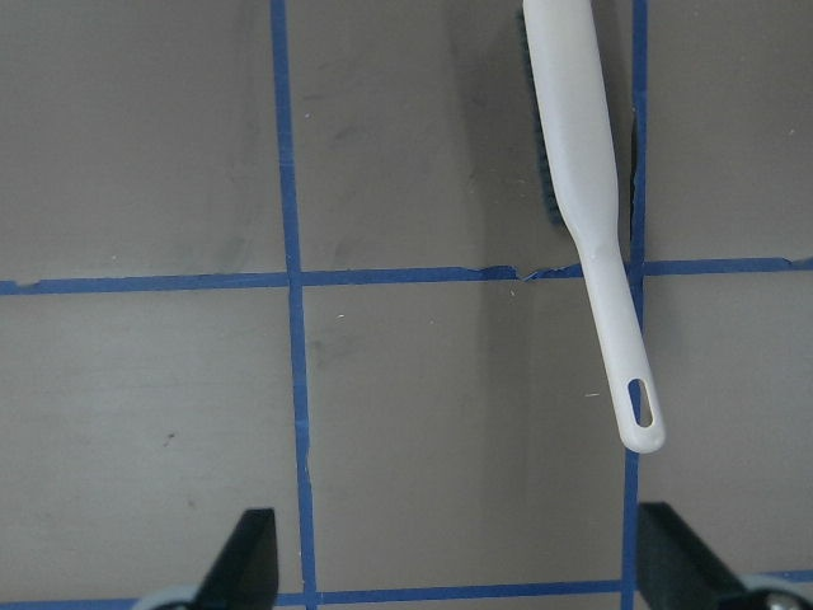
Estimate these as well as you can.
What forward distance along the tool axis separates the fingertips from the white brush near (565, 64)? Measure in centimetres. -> about 19.6 centimetres
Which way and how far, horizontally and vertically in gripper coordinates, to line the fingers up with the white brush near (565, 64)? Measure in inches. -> right 3.1 inches and up 7.1 inches
